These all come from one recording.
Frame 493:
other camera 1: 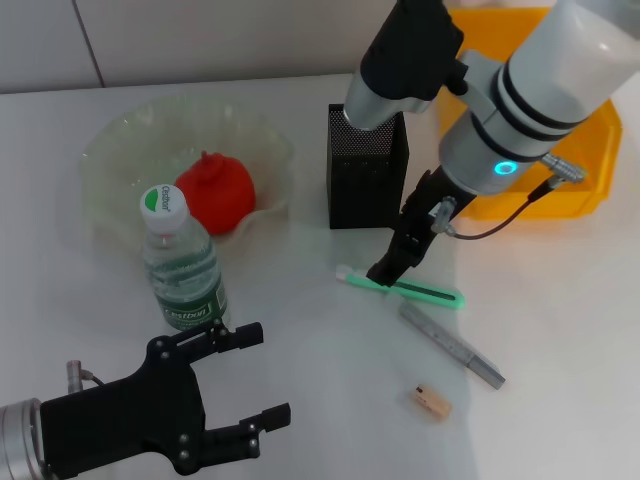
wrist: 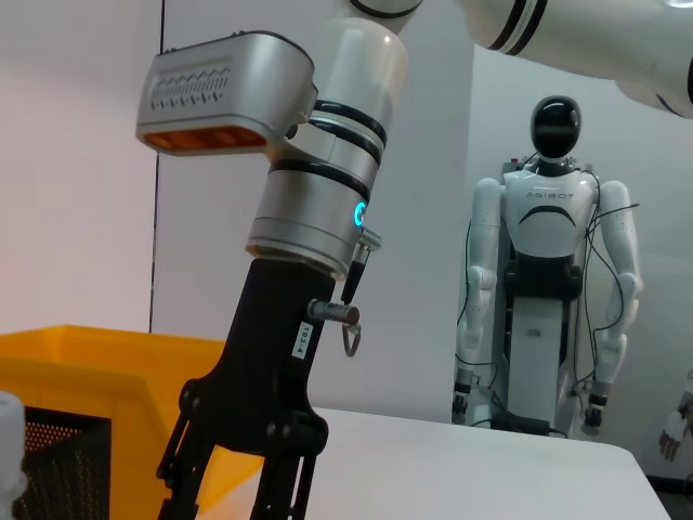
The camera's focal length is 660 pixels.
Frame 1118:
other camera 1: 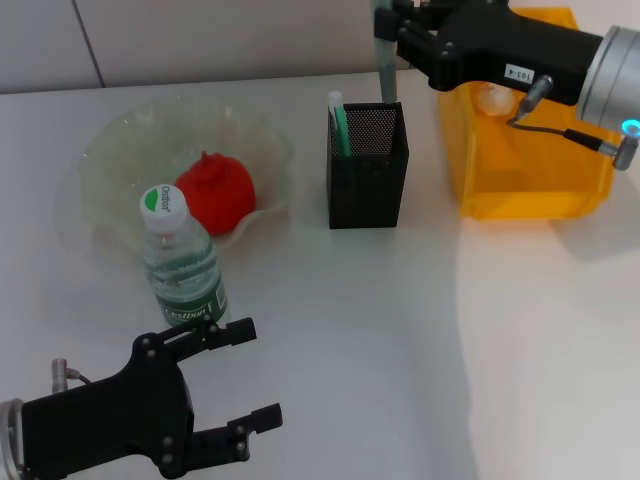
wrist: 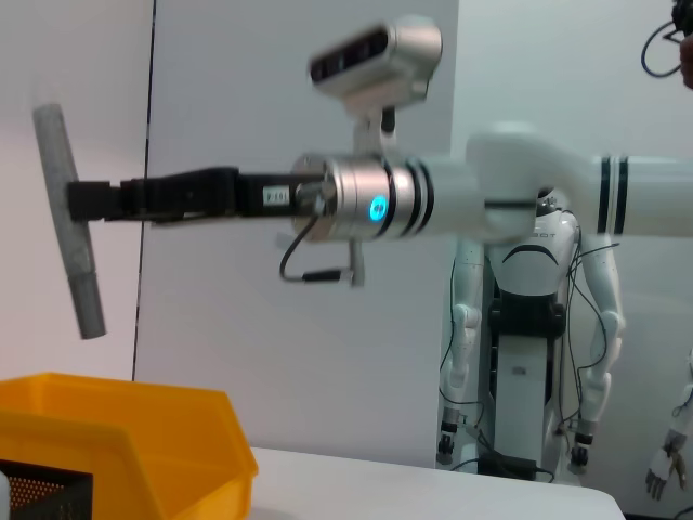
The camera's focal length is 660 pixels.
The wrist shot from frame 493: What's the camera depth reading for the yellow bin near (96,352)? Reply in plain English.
Estimated at 0.58 meters.
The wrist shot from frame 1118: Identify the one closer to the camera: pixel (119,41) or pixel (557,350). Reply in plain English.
Looks like pixel (119,41).
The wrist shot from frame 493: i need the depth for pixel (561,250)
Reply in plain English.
It's 2.20 meters away.
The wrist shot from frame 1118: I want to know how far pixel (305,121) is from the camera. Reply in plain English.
About 0.83 meters.
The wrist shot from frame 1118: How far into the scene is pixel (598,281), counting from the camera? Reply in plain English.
2.18 meters or so.
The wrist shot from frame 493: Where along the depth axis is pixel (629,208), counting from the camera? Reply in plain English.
Roughly 2.16 meters from the viewpoint.
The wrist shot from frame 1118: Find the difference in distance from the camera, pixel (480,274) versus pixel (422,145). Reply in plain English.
I'd say 1.44 meters.
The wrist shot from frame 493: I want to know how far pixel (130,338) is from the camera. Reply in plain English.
Around 0.58 meters.
